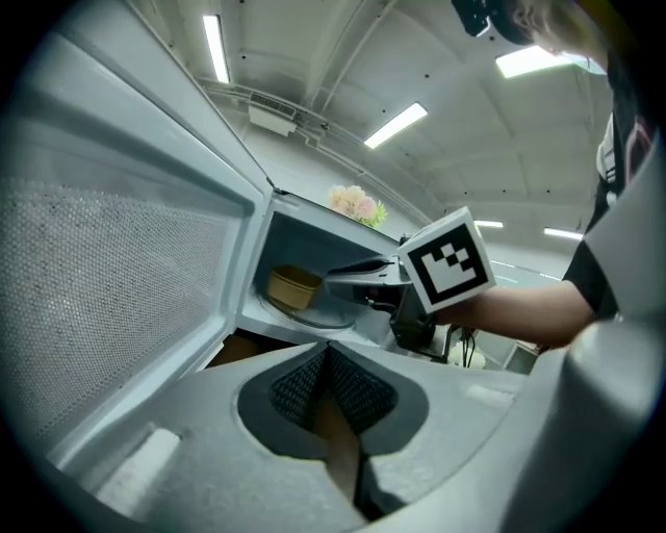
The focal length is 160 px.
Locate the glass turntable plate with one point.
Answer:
[325,319]

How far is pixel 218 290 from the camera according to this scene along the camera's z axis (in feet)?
0.546

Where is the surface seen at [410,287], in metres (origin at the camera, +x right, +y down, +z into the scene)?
(0.070, 0.020, 0.131)

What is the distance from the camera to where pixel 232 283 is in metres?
0.181

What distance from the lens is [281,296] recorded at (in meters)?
0.314

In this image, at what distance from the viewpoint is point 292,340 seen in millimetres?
261

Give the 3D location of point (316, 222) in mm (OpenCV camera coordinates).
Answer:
(-23, -65, 233)

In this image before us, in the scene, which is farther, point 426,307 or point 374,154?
point 374,154

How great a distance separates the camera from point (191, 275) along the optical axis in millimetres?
113

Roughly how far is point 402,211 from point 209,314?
4.694 metres

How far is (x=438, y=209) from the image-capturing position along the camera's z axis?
12.770 ft

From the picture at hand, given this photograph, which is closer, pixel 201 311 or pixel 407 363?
pixel 407 363

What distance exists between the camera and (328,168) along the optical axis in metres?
3.250

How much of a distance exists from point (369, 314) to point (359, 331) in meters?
0.052

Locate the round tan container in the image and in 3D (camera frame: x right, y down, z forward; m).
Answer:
(293, 287), at (-0.076, 0.046, 0.311)

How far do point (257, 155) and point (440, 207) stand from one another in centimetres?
491.5

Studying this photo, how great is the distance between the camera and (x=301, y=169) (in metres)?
3.104

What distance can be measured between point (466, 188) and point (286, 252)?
16.029 feet

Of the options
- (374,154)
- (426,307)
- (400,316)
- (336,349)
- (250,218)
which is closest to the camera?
(336,349)
